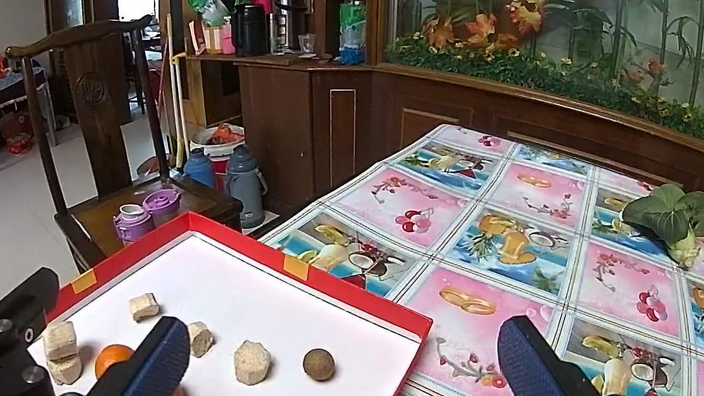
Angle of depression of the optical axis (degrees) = 29
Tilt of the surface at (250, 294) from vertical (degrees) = 87
